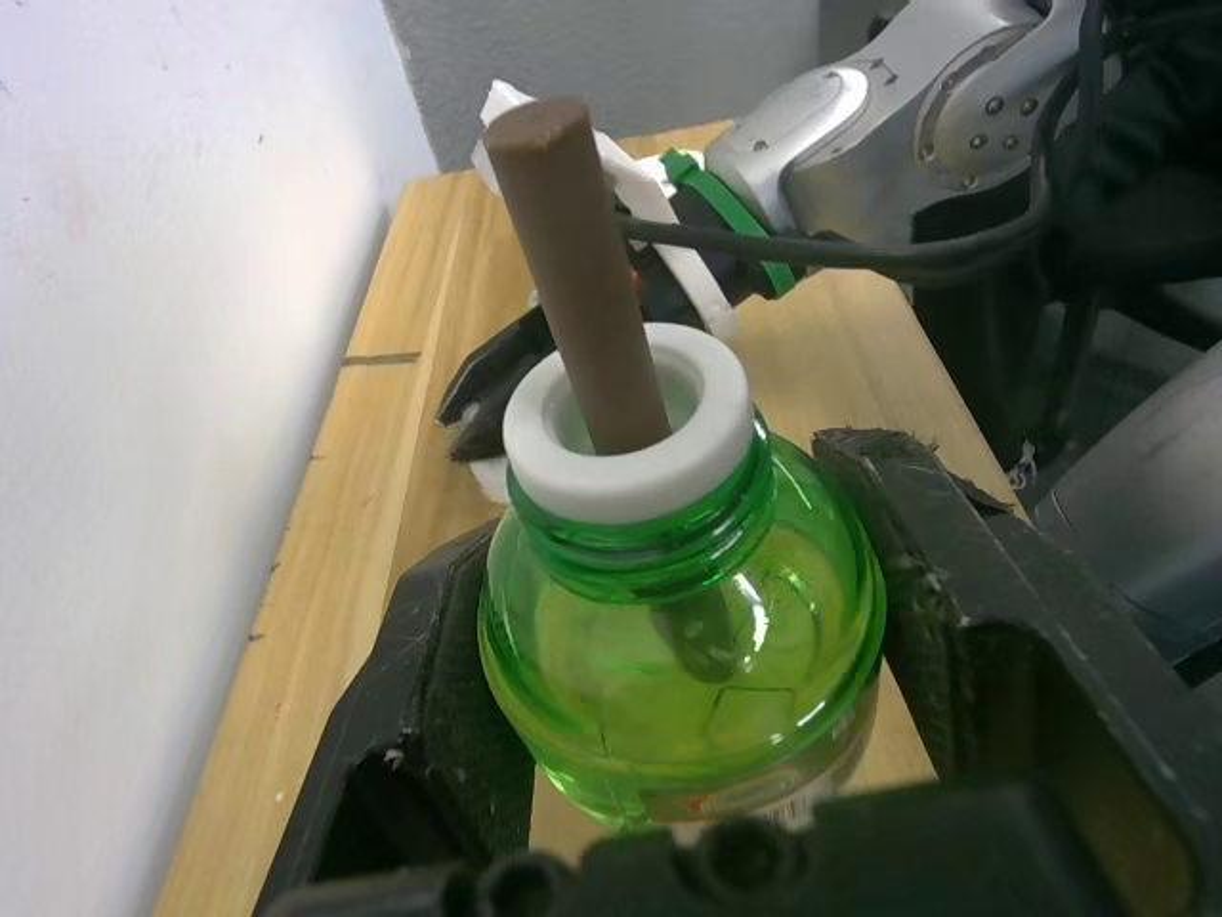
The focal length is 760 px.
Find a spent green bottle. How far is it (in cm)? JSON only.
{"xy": [684, 602], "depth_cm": 7.1}
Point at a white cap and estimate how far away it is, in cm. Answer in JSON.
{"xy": [579, 486], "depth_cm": 6.4}
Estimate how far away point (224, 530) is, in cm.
29.5
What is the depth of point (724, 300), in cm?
25.2
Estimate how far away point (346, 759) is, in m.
0.06
